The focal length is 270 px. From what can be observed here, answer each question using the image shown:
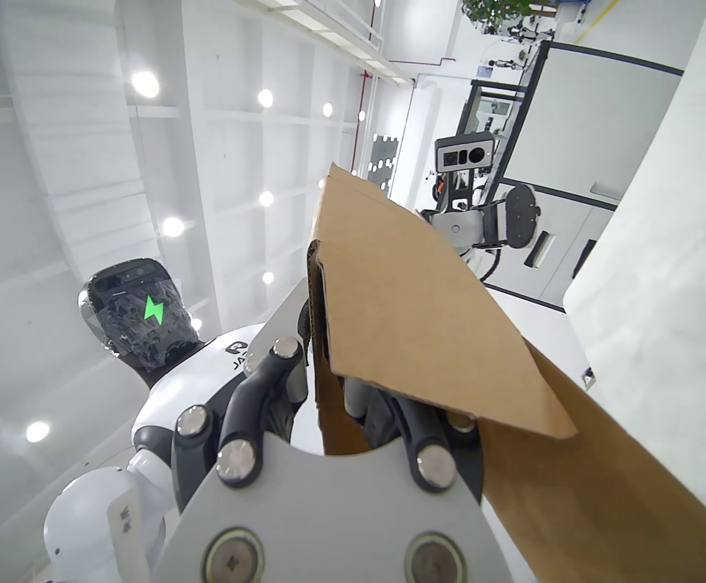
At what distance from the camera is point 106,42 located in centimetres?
260.6

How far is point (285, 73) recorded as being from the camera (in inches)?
178.80

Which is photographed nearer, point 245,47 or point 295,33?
point 245,47

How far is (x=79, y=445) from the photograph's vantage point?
374.1 centimetres

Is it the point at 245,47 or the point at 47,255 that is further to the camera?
the point at 245,47

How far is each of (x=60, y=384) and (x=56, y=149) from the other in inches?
117.82

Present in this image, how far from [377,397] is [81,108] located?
14.153 feet

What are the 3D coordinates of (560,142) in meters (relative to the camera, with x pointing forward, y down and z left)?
(0.715, -0.420, -0.638)

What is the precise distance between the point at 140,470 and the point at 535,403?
468 mm

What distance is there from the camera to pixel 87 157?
9.338ft

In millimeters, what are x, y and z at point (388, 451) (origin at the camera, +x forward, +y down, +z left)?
(61, 39, -11)

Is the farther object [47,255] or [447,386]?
[47,255]

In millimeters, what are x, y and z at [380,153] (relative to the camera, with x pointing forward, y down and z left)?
(6843, -3486, -1004)

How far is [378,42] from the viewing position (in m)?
5.93

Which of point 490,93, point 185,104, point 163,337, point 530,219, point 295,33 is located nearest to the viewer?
point 530,219

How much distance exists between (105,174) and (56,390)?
9.660 ft

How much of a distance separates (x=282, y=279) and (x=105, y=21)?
4.61 m

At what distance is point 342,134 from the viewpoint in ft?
21.02

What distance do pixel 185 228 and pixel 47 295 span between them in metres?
1.89

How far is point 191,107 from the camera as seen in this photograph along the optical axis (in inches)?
135.50

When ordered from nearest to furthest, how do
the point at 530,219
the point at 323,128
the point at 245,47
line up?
1. the point at 530,219
2. the point at 245,47
3. the point at 323,128

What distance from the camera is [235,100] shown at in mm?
3969

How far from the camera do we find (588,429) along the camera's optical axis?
2.78 inches
